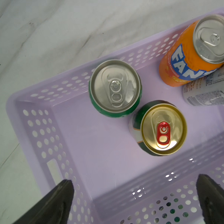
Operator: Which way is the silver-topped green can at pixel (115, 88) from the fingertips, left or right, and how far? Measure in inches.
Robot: left by 0.5 in
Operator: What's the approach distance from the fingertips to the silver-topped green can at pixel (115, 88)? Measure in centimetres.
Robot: approx. 6.6 cm
